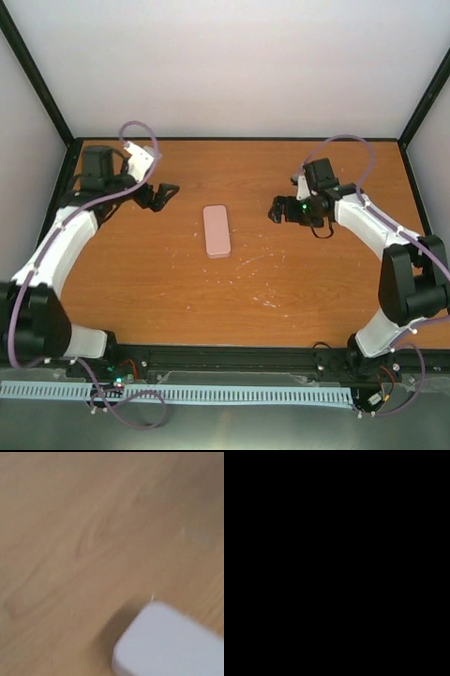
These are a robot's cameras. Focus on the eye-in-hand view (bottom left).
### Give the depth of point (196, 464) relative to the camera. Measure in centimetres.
I'd estimate 47 cm.

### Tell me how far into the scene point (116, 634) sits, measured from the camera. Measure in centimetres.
33 cm from the camera.

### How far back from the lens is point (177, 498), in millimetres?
Maybe 432 mm.

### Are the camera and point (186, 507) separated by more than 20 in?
Nope

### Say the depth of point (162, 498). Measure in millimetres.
It's about 431 mm away.

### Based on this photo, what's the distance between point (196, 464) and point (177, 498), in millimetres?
Straight line: 65 mm.

